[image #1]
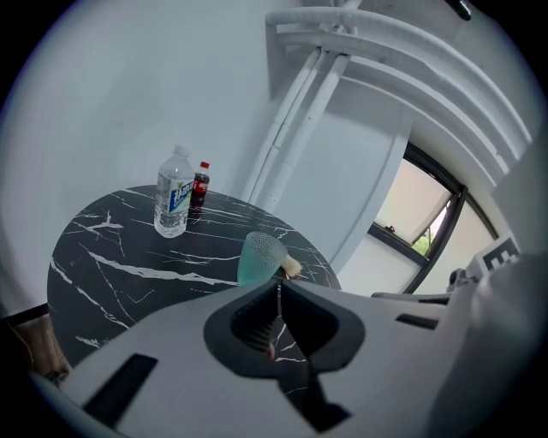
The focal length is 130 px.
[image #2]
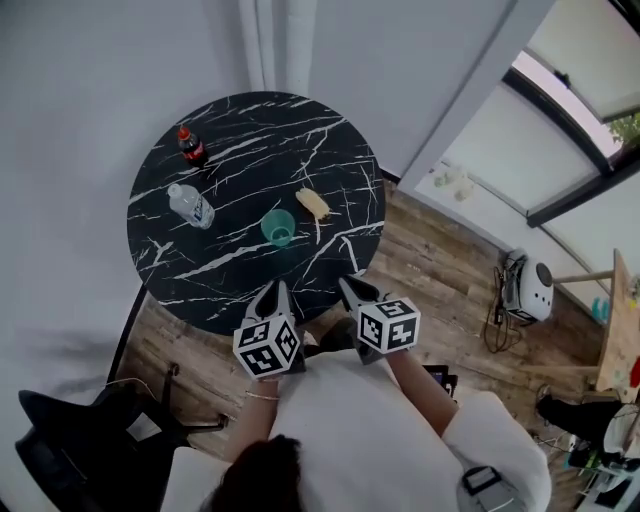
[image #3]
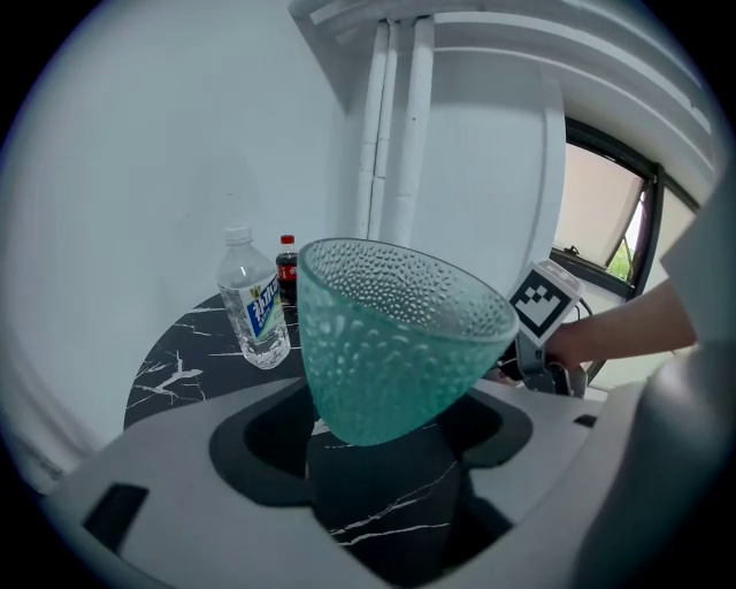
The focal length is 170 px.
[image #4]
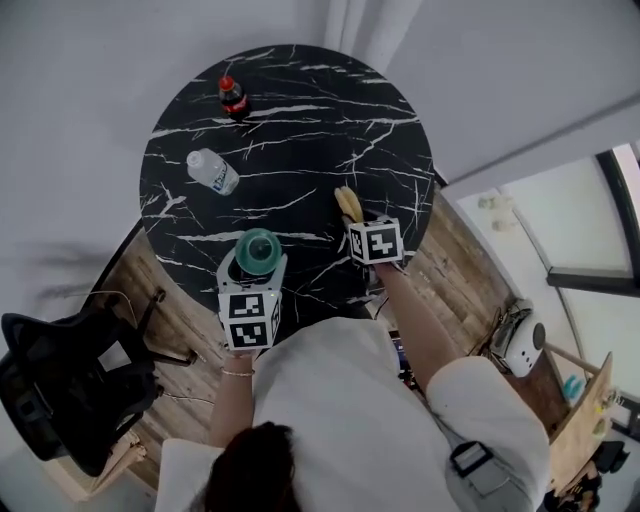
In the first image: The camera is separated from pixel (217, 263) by 25.8 centimetres.
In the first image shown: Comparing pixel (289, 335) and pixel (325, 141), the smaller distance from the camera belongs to pixel (289, 335).
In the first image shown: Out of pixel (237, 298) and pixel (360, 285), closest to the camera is pixel (237, 298).
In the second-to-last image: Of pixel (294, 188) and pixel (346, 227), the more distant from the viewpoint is pixel (346, 227).
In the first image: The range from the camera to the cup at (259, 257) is 19.7 centimetres.
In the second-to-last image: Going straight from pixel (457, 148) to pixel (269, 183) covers 81.5 centimetres.
